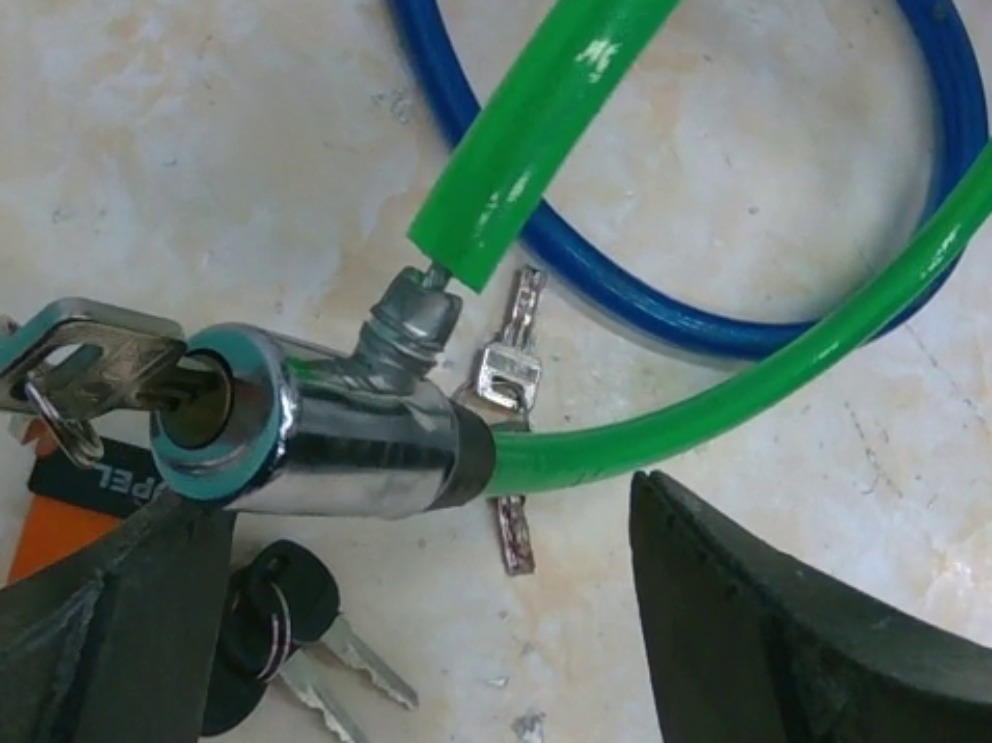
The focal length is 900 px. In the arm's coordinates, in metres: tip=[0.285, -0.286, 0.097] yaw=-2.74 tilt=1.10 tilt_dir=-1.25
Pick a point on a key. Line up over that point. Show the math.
Key: pixel (283, 596)
Where the gripper would land: (430, 495)
Error right in the picture ≈ -0.024 m
Error up in the picture ≈ -0.017 m
Picture right, in the arm's axes = (cos(yaw), sin(yaw)) = (cos(-2.74), sin(-2.74)) = (-0.920, -0.391)
Picture up, in the arm's axes = (-sin(yaw), cos(yaw)) = (0.391, -0.920)
Move = error right · picture right + error up · picture up = -0.024 · (-0.920, -0.391) + (-0.017) · (0.391, -0.920) = (0.015, 0.025) m
Target = tip + move = (0.285, -0.286) + (0.015, 0.025) = (0.300, -0.261) m
Distance to move = √(0.015² + 0.025²) = 0.029 m
Lined up before moving (within 0.02 m)? 0.029 ≥ 0.02, so no
